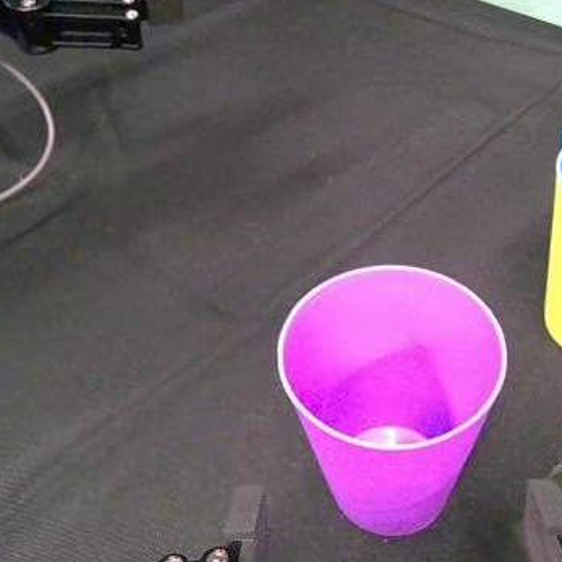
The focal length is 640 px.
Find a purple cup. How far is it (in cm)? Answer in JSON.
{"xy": [389, 352], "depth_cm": 22.5}
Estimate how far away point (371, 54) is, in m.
0.46
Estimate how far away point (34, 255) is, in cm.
33.0
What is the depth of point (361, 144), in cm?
38.5
